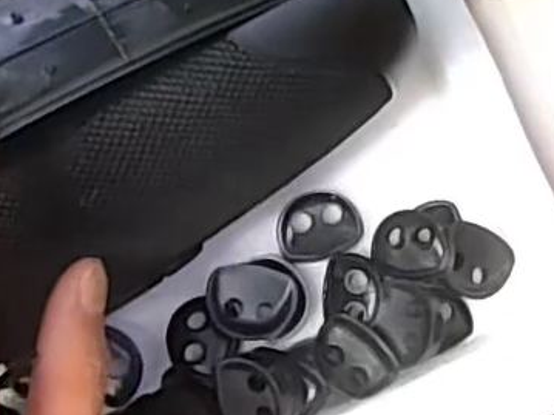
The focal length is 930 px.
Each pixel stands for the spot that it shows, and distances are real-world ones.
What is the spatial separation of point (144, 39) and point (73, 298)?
0.079 metres

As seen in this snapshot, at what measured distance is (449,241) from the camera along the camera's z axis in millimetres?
381

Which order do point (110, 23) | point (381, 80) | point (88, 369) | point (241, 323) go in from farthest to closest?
point (241, 323), point (381, 80), point (88, 369), point (110, 23)

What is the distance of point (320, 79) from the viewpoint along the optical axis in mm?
302

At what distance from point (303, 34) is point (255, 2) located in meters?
0.021

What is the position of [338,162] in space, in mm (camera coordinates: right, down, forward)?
(27, -20, 407)

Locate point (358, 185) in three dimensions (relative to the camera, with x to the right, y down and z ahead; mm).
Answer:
(36, -9, 407)

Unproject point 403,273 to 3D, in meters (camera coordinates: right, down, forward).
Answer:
(0.053, 0.028, 0.390)

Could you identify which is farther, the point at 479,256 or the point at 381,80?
the point at 479,256

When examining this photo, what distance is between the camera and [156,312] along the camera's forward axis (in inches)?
15.79

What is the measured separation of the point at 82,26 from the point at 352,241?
0.576 feet

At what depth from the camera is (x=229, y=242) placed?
1.332 ft

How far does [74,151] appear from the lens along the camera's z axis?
0.900 feet

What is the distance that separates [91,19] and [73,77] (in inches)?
0.65

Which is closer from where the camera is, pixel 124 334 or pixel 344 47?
pixel 344 47

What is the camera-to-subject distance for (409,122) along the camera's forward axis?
39.9 centimetres

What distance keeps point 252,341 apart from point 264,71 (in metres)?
0.143

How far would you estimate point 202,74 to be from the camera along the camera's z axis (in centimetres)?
28.1

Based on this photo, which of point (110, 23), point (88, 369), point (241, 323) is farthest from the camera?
point (241, 323)

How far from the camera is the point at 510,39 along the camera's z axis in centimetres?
43.0

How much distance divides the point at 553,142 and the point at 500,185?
5.2 cm

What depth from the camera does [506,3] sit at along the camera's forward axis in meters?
0.427

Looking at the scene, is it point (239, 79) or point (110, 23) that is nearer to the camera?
point (110, 23)
